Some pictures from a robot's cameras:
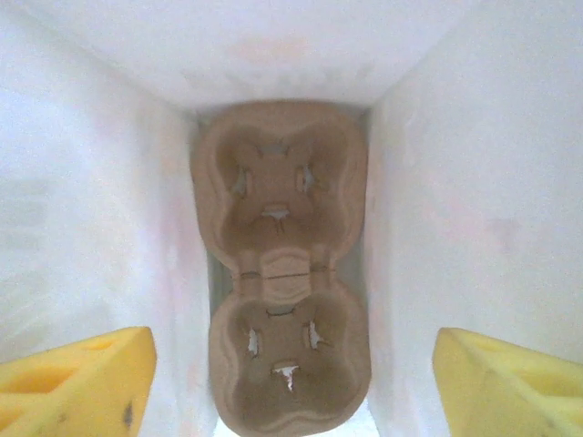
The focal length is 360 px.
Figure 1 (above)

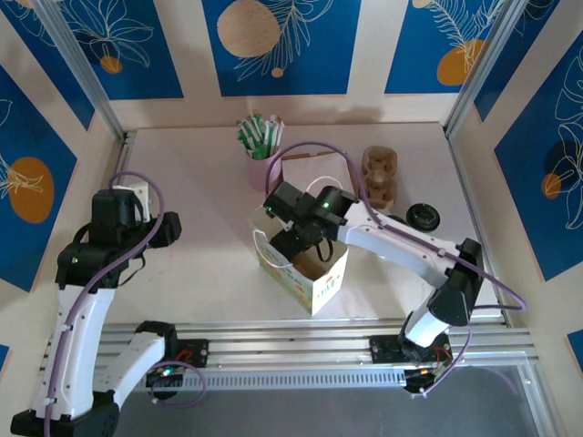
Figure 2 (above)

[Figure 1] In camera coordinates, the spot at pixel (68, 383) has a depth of six centimetres.
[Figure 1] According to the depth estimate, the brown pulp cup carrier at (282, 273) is twenty-three centimetres from the camera.
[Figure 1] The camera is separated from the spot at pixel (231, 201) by twenty-two centimetres.
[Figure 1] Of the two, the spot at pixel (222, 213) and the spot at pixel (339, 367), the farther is the spot at pixel (339, 367).
